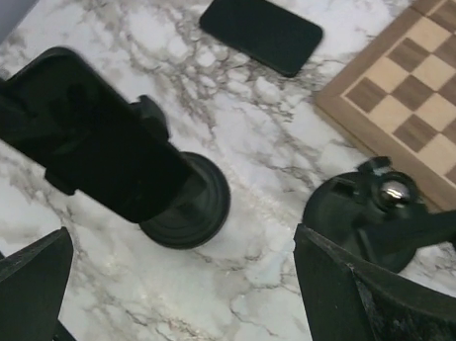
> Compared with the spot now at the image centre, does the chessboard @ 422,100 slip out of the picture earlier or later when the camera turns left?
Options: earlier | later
earlier
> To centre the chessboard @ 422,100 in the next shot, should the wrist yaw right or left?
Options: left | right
right
